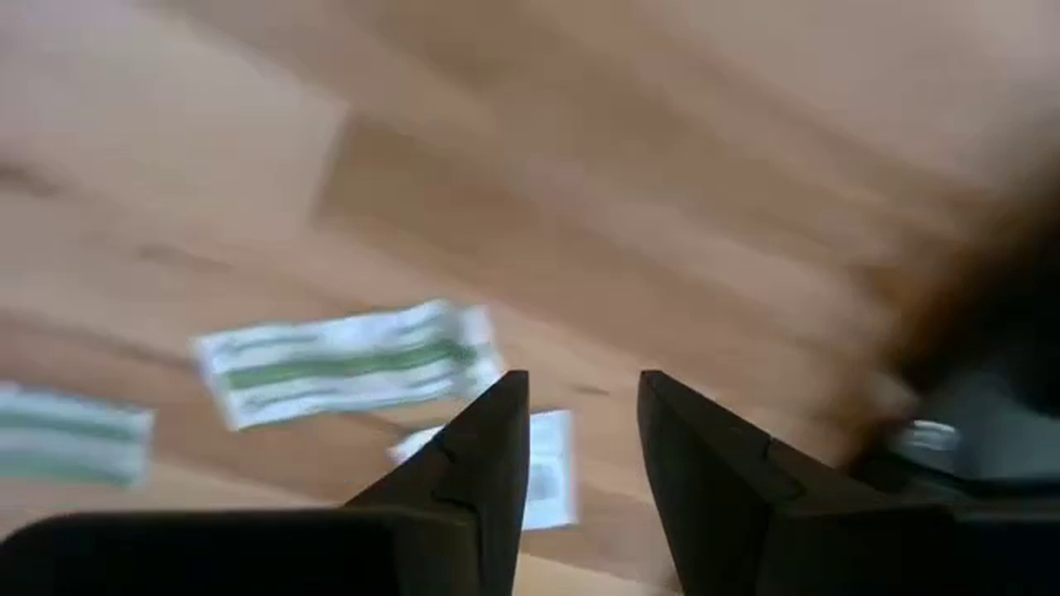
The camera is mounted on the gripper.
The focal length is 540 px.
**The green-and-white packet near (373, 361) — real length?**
Looks like 8.5 cm.

